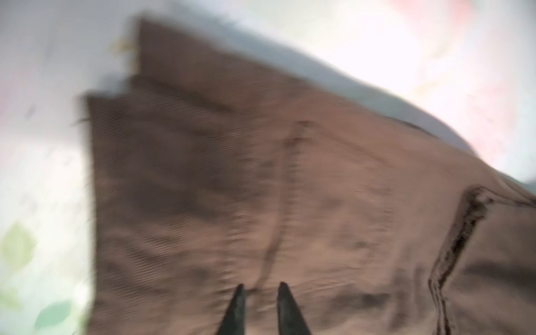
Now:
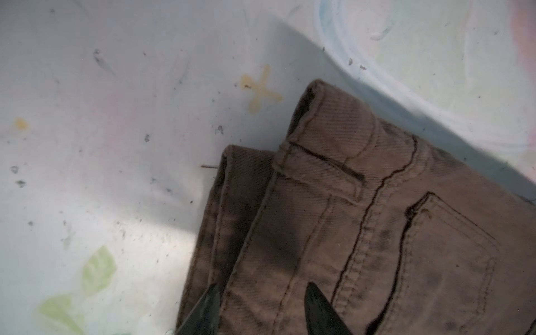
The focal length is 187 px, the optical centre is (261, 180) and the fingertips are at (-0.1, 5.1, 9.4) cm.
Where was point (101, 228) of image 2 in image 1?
[11, 203]
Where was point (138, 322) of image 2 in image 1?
[75, 287]
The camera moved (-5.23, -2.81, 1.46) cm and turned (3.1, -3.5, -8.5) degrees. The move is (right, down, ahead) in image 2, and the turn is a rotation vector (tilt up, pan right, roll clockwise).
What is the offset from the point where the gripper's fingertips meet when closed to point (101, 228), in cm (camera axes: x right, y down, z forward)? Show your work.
In image 1: (11, 203)
Lens distortion: small
With the camera's turn undone = (11, 203) rotated by (-3.1, 3.5, 8.5) degrees = (39, 177)
Shift in x = 39 - 101 = -62 px
Pixels from centre = 39 - 261 = -222 px
Depth = (focal length * move right - pixels from centre * move ahead) / shift = (187 * (-5.23) - (-222) * 1.46) / (-62) = (-978.01 - (-324.12)) / (-62) = -653.89 / (-62) = 10.5 cm
Right of the camera ~ -9.0 cm
Down from the camera ~ 2.4 cm
From the fingertips = (right, down, depth) - fingertips = (-9.0, 2.4, 10.5) - (-0.1, 5.1, 9.4) = (-8.9, -2.7, 1.1) cm
Between the fingers? no
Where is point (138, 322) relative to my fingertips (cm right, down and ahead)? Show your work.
In image 1: (75, 287)
Lens distortion: small
With the camera's turn undone = (75, 287) rotated by (-3.1, 3.5, 8.5) degrees = (78, 267)
Shift in x = 78 - 138 = -60 px
Pixels from centre = 78 - 261 = -183 px
Depth = (focal length * move right - pixels from centre * move ahead) / shift = (187 * (-5.23) - (-183) * 1.46) / (-60) = (-978.01 - (-267.18)) / (-60) = -710.83 / (-60) = 11.8 cm
Right of the camera ~ -7.7 cm
Down from the camera ~ 8.3 cm
From the fingertips = (right, down, depth) - fingertips = (-7.7, 8.3, 11.8) - (-0.1, 5.1, 9.4) = (-7.6, 3.2, 2.4) cm
Between the fingers? no
